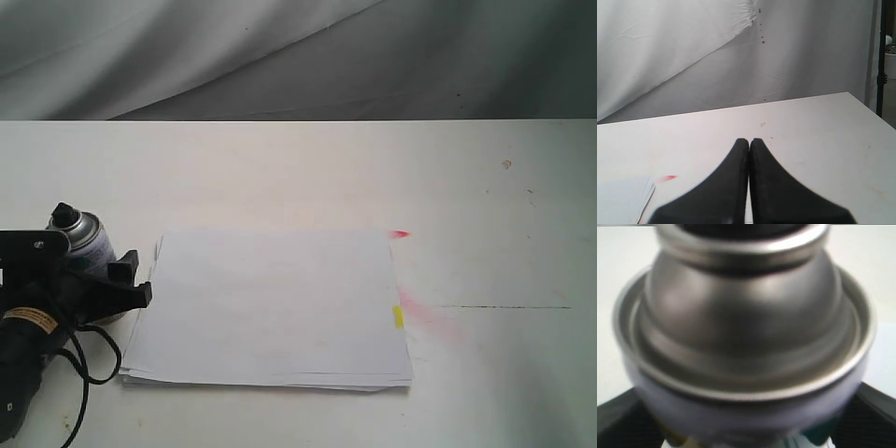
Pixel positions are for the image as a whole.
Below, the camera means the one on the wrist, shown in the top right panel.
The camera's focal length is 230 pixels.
What's the fingertip-to-target distance if the target is the paper at (621, 198)?
(a) 0.381m
(b) 0.213m
(c) 1.218m
(d) 0.682m
Answer:
a
